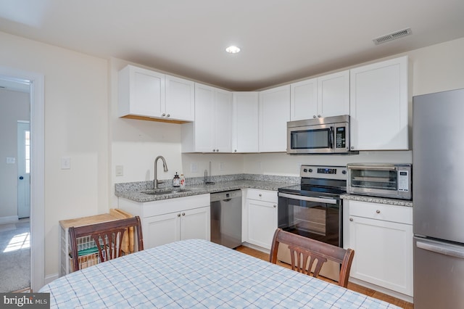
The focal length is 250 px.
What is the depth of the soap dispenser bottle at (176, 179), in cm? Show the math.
Edges: (176, 171), (176, 187)
Physical size ~ 19.4 cm
Size in the image = 187 - 171 = 16 px
Depth = focal length * physical size / size in the image = 250 * 19.4 / 16 = 303.1 cm
